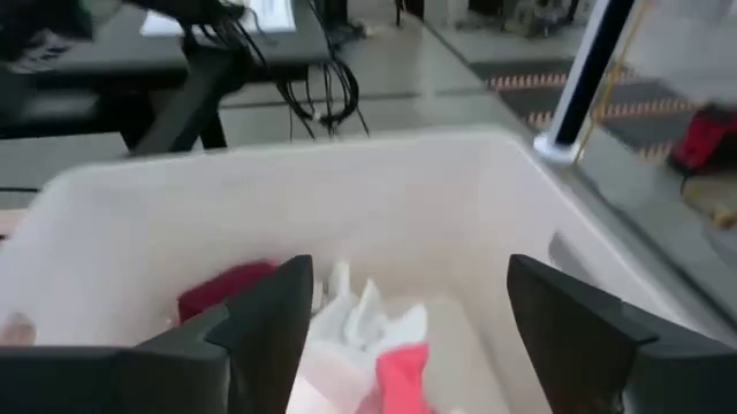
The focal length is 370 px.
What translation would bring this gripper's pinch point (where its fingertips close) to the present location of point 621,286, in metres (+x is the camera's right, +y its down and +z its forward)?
(0.147, 0.031, 0.127)

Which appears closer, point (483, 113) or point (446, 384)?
point (446, 384)

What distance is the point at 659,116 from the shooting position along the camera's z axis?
2.598 m

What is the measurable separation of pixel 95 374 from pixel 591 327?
0.247 ft

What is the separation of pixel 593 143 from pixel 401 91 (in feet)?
4.161

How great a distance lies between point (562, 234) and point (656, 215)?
79.29 inches

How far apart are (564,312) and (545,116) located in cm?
254.0

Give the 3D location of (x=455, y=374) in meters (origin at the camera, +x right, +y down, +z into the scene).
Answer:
(0.084, 0.169, 0.381)

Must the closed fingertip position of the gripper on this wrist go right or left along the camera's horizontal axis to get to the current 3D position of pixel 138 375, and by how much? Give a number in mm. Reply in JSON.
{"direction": "left", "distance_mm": 36}

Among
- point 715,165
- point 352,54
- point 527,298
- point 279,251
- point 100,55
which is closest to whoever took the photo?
point 527,298

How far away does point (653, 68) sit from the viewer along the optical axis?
300.4 centimetres

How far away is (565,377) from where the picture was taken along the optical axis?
0.078 metres

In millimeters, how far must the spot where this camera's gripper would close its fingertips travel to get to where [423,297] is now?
341

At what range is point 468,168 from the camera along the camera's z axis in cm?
34.7

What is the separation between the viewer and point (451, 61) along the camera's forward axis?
298.1 cm

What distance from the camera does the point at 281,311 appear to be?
0.079 m

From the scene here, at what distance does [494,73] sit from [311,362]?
9.767ft

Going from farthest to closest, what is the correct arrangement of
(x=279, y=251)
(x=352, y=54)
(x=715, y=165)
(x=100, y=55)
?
1. (x=352, y=54)
2. (x=715, y=165)
3. (x=100, y=55)
4. (x=279, y=251)

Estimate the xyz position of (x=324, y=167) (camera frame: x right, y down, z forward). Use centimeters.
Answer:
(-4.2, -3.6, 32.2)

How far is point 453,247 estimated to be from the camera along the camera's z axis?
0.400 m

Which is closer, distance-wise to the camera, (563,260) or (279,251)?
(563,260)

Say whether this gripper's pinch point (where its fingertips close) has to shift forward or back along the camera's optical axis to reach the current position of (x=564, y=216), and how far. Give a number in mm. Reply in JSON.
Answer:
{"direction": "forward", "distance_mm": 170}

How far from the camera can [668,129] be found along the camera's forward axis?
2.478 meters

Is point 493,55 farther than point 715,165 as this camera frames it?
Yes

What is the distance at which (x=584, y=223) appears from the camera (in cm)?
26.2

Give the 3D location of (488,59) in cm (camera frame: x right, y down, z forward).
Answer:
(94.2, -123.1, 304.3)
